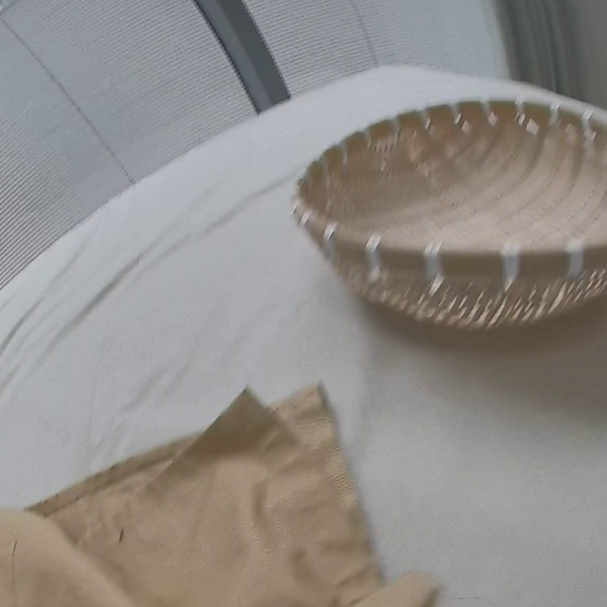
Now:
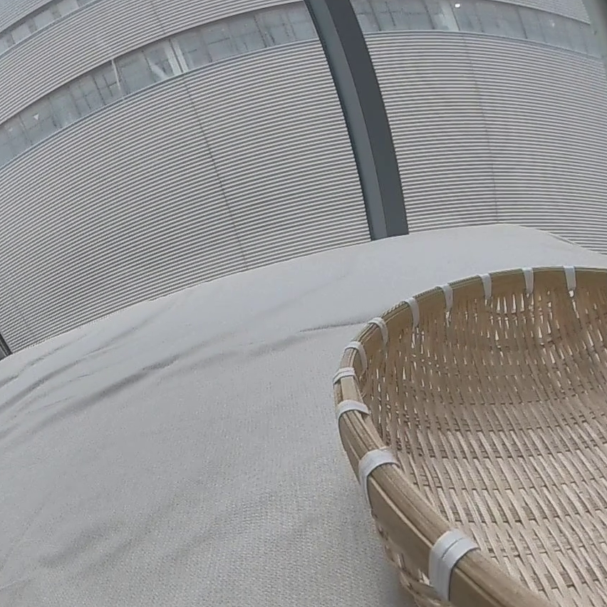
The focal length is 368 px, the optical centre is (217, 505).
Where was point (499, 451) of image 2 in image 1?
[403, 233]
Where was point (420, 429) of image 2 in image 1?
[349, 233]
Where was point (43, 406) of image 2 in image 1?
[35, 339]
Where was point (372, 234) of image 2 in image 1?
[256, 107]
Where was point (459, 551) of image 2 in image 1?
[377, 244]
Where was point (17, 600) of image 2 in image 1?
[119, 438]
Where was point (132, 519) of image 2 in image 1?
[179, 354]
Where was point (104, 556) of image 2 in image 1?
[172, 381]
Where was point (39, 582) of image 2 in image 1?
[130, 420]
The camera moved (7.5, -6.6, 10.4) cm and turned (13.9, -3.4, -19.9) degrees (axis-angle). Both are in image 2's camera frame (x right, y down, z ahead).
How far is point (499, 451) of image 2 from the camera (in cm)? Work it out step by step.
Match in image 1: (403, 233)
Lens distortion: too large to triangulate
Estimated depth ~ 17.0 cm
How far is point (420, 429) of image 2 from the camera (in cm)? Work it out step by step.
Match in image 1: (349, 233)
Lens distortion: too large to triangulate
Estimated depth ~ 18.1 cm
